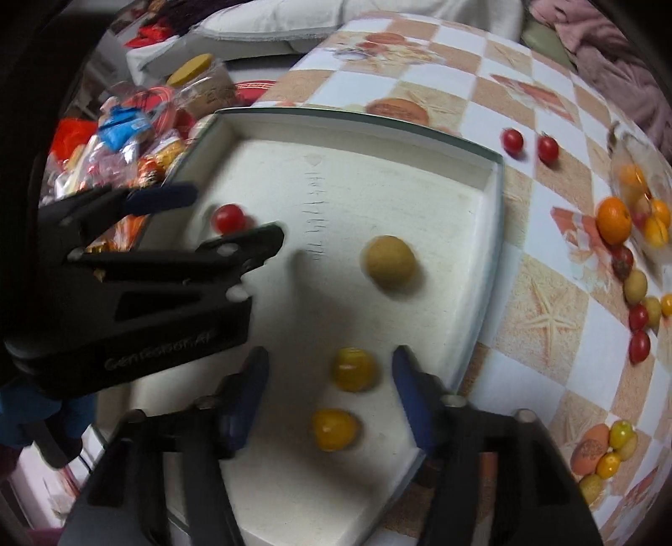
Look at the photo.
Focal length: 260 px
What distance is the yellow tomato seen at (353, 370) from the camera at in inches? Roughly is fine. Approx. 5 inches.
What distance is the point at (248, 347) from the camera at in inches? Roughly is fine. Approx. 6 inches.
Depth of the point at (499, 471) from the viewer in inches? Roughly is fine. Approx. 2 inches.
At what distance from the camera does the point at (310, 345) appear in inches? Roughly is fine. Approx. 5 inches.
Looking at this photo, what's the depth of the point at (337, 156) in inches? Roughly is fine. Approx. 6 inches.
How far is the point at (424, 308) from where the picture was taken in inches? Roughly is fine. Approx. 5 inches.
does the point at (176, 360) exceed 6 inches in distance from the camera No.
